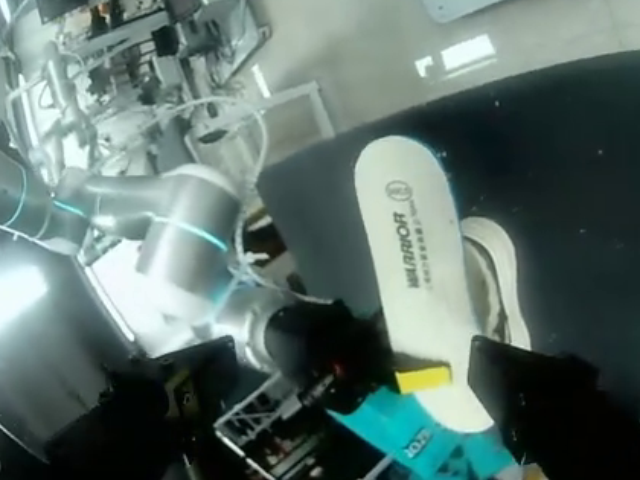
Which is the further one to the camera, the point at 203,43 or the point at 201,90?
the point at 201,90

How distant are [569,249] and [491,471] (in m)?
1.59

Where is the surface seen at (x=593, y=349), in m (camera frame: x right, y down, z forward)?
(0.308, 0.131, 0.253)

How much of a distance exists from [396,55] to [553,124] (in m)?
1.02

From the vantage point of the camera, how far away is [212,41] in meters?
1.77

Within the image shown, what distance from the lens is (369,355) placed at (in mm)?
262

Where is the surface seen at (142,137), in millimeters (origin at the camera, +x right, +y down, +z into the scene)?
(-2582, -1425, 3960)

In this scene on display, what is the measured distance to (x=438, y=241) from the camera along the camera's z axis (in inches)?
6.77

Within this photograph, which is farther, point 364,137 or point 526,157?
point 364,137

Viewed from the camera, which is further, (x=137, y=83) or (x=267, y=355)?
(x=137, y=83)

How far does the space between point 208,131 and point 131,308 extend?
4.60 meters

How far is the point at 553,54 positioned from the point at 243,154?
2.30 metres

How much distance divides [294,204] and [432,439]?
21.22 inches

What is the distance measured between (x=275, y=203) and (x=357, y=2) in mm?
919

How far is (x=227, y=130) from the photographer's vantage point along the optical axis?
128.6 centimetres

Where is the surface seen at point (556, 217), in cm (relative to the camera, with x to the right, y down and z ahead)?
(21.3, -2.0, 23.4)

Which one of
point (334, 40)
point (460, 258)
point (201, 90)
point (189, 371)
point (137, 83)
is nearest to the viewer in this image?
point (189, 371)

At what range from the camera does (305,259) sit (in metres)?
0.74

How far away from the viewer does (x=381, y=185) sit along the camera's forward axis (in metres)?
0.18

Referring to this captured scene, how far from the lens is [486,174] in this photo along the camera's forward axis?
275 millimetres

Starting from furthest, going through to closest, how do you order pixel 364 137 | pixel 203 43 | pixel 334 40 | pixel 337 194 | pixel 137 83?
1. pixel 137 83
2. pixel 203 43
3. pixel 334 40
4. pixel 337 194
5. pixel 364 137

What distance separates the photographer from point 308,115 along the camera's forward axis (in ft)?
5.19

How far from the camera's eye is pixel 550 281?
0.27m
